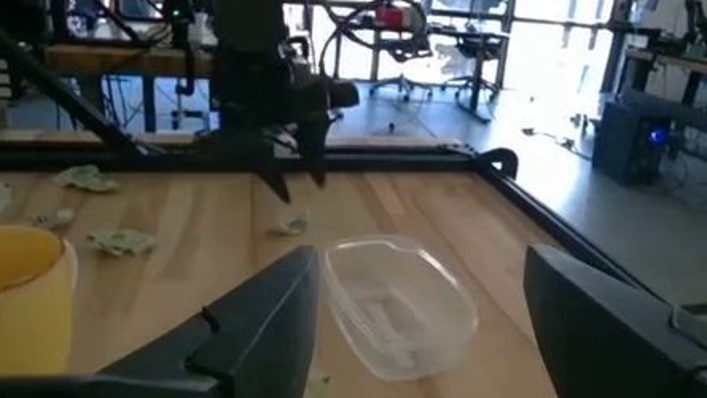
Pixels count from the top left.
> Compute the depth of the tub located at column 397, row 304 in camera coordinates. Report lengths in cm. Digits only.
46.4
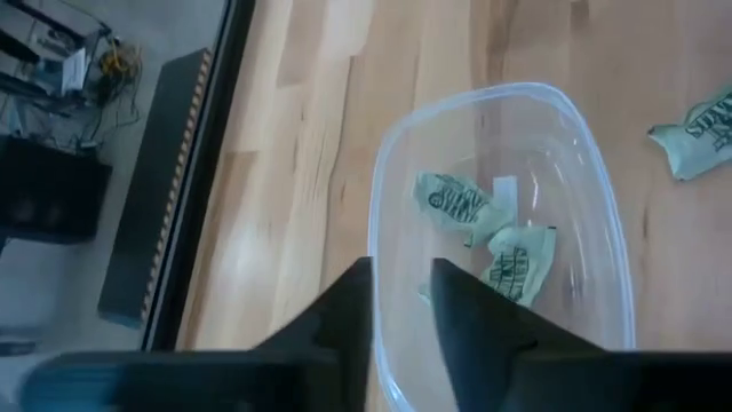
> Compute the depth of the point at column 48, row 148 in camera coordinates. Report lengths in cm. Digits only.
196.5
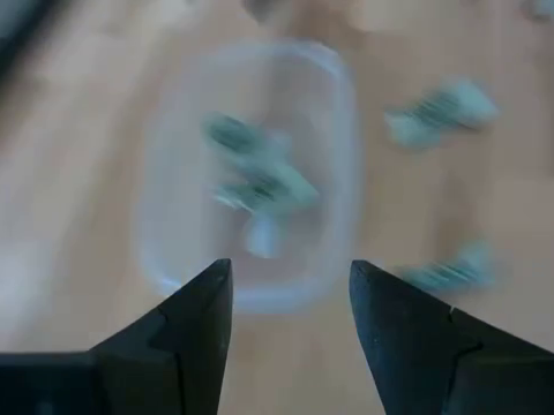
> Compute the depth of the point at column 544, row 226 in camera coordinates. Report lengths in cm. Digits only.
18.9
